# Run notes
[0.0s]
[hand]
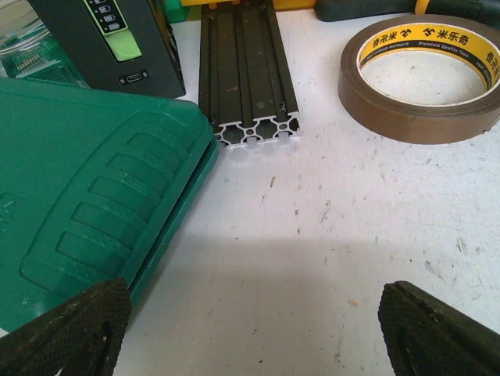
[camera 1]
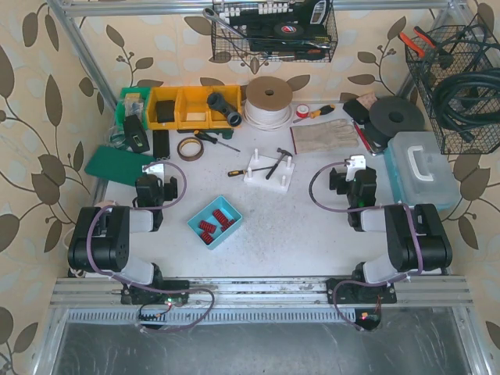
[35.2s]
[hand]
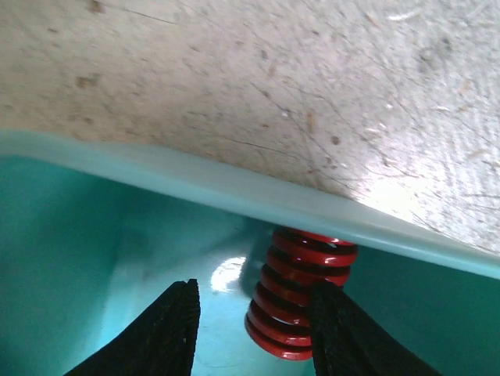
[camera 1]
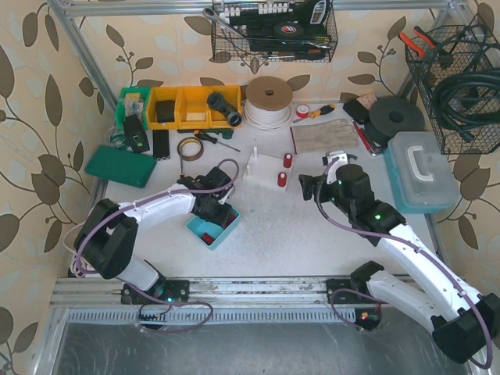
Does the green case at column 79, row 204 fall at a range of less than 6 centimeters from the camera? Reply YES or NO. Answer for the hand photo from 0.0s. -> NO.
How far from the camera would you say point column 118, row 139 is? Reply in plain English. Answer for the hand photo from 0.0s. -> Point column 118, row 139 lies at roughly 14.1 centimeters from the camera.
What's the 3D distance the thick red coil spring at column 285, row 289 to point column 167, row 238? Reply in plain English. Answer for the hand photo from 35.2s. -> The vector from the thick red coil spring at column 285, row 289 to point column 167, row 238 has a length of 5.0 centimeters.
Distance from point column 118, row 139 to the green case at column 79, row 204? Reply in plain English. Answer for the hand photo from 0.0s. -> The straight-line distance between the green case at column 79, row 204 and point column 118, row 139 is 3.5 centimeters.
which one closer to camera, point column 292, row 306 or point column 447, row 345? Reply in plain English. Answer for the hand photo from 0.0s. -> Depth-wise, of point column 292, row 306 and point column 447, row 345, the nearer is point column 447, row 345.
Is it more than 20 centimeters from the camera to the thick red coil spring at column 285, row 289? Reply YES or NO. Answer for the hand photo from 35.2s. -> NO.
